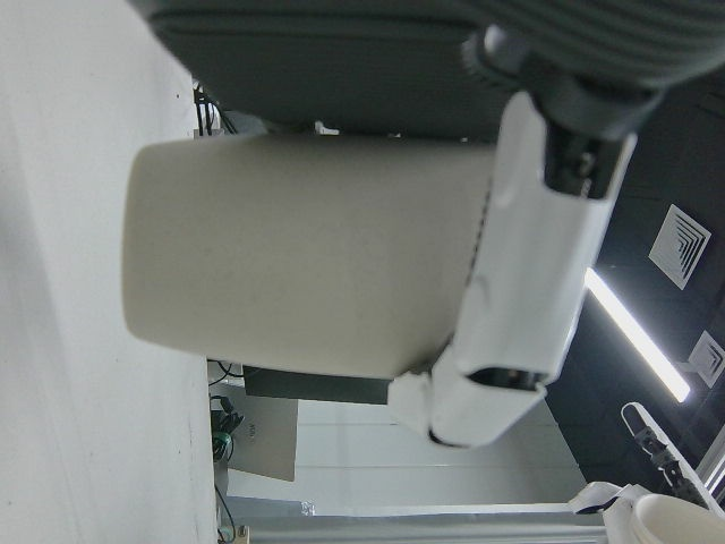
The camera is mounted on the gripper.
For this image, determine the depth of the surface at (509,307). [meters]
0.081
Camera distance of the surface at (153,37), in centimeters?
42.7
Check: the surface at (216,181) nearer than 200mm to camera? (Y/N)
Y.
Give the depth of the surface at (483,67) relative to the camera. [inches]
3.0
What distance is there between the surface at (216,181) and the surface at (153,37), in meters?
0.391
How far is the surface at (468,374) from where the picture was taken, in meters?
0.091
